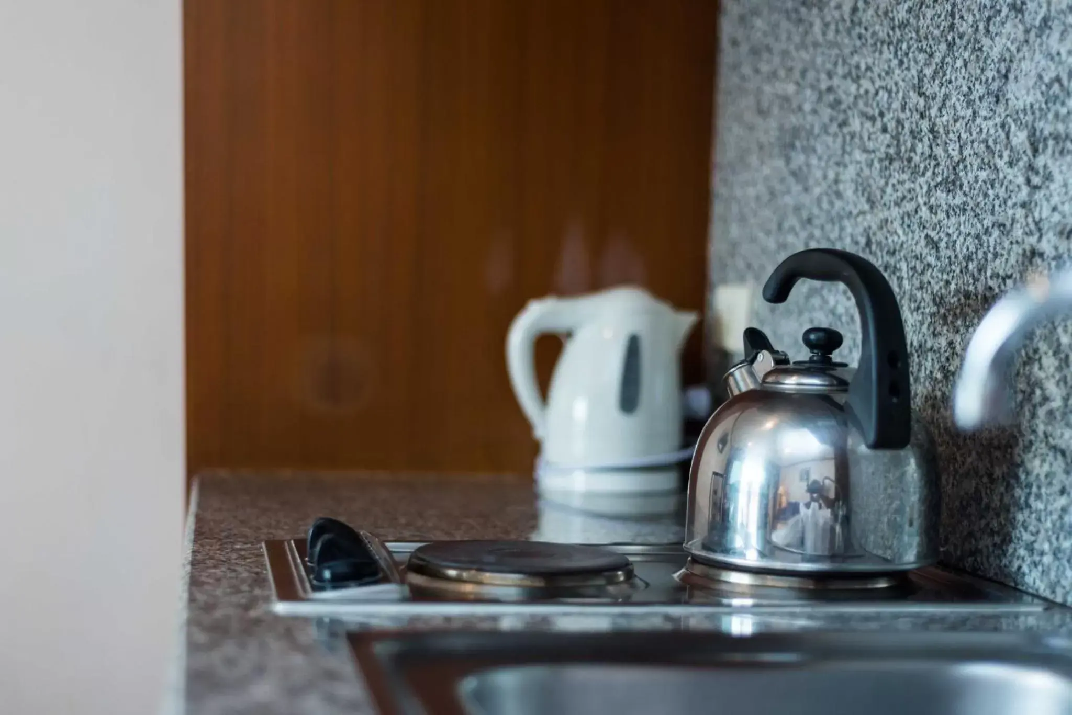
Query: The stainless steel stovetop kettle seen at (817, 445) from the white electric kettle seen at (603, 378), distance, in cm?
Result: 62.1
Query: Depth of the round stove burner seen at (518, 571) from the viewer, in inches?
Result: 49.2
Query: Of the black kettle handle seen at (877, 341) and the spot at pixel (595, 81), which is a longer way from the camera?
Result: spot at pixel (595, 81)
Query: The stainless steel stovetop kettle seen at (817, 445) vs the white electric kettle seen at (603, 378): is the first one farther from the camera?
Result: Nope
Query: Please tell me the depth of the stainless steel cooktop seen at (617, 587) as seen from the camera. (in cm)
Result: 128.3
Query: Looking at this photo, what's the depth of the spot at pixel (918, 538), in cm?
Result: 128.4
